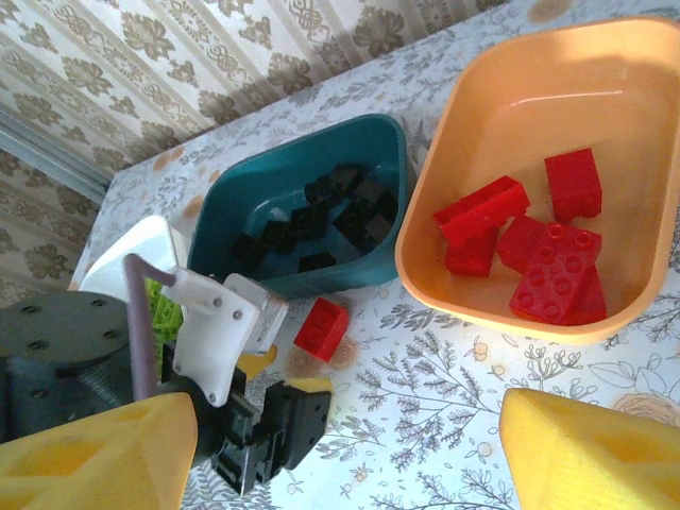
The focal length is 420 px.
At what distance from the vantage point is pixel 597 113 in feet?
1.12

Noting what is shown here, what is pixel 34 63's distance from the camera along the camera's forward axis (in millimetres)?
608

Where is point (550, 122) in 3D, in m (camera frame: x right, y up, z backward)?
(0.182, 0.116, -0.360)

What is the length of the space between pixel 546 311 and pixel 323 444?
20.6 centimetres

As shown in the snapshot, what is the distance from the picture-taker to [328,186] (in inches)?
17.28

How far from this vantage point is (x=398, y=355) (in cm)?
34.1

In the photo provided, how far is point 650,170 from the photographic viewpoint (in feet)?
0.99

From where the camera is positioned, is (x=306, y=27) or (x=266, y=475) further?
(x=306, y=27)

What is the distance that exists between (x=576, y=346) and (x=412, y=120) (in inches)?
11.24

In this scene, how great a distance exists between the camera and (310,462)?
13.33 inches

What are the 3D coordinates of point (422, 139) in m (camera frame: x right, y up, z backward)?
(0.083, 0.121, -0.435)

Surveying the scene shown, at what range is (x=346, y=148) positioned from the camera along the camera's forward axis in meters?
0.43

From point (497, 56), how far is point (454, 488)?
340mm

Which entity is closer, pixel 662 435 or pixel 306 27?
pixel 662 435

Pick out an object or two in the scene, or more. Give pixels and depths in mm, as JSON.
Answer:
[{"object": "orange tray", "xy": [595, 73], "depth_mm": 337}, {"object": "dark teal tray", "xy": [279, 279], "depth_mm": 354}]

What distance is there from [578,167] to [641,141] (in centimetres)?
6.5

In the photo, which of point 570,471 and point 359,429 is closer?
point 570,471

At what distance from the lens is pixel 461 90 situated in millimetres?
354
